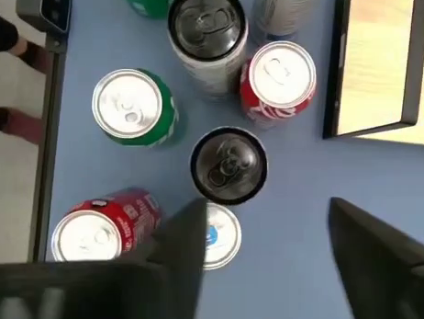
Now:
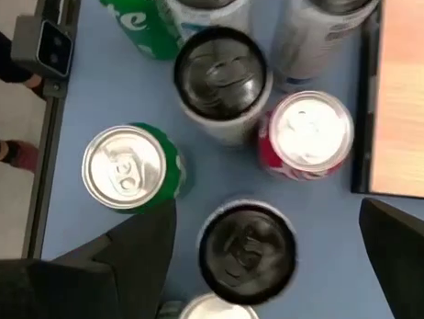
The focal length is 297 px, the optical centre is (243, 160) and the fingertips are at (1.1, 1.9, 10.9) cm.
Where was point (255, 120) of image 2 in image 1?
[237, 65]
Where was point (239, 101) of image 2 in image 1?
[221, 45]
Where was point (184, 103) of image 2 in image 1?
[177, 46]
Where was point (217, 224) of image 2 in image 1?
[206, 143]
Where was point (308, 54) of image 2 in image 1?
[282, 10]
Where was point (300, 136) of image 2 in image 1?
[274, 79]
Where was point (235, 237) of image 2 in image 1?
[219, 153]
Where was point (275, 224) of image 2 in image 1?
[251, 145]
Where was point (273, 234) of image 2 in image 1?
[249, 153]
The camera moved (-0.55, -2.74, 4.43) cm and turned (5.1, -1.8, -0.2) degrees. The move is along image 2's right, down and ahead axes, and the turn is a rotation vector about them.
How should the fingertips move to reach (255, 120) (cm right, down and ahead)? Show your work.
Same point in image 1: (237, 65)
Lens distortion: small
Without the rotation = (237, 65) rotated by (-5.1, 1.8, 0.2) degrees = (247, 93)
Disparity in y = 93 - 120 = -27 px
Pixels from centre = 93 - 160 = -67 px
Depth = (focal length · move down - pixels from centre · move ahead) / disparity = (297 · (-2.74) - (-67) · 4.43) / (-27) = (-813.78 - (-296.81)) / (-27) = -516.97 / (-27) = 19.1 cm
Right of the camera = (x - centre x) · depth / focal length = (255 - 243) · 19.1 / 297 = 0.8 cm
Down from the camera = (y - centre y) · depth / focal length = (120 - 160) · 19.1 / 297 = -2.6 cm
From the fingertips = (right, down, depth) - fingertips = (0.8, -2.6, 19.1) - (1.1, 1.9, 10.9) = (-0.3, -4.5, 8.2) cm
Between the fingers? no
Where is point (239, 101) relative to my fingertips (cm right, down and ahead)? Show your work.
Same point in image 1: (221, 45)
Lens distortion: small
Without the rotation = (221, 45) rotated by (-5.1, 1.8, 0.2) degrees = (231, 75)
Disparity in y = 75 - 101 = -26 px
Pixels from centre = 75 - 160 = -85 px
Depth = (focal length · move down - pixels from centre · move ahead) / disparity = (297 · (-2.74) - (-85) · 4.43) / (-26) = (-813.78 - (-376.55)) / (-26) = -437.23 / (-26) = 16.8 cm
Right of the camera = (x - centre x) · depth / focal length = (239 - 243) · 16.8 / 297 = -0.2 cm
Down from the camera = (y - centre y) · depth / focal length = (101 - 160) · 16.8 / 297 = -3.3 cm
From the fingertips = (right, down, depth) - fingertips = (-0.2, -3.3, 16.8) - (1.1, 1.9, 10.9) = (-1.3, -5.2, 5.9) cm
Between the fingers? no
